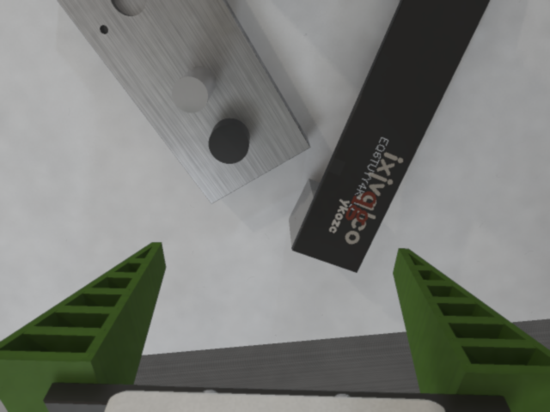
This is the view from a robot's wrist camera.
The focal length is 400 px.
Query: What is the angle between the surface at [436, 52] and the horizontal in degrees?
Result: 11
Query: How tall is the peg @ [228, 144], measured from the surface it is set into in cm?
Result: 1.5
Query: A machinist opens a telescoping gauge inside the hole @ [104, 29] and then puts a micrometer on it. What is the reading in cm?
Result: 0.5
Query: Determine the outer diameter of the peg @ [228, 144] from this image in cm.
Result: 2.4
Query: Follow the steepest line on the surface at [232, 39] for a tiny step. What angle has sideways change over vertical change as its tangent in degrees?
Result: 90
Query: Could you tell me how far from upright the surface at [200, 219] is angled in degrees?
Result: 90
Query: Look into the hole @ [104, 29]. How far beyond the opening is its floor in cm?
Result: 0.6
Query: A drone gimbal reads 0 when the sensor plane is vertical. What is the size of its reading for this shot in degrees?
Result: 63
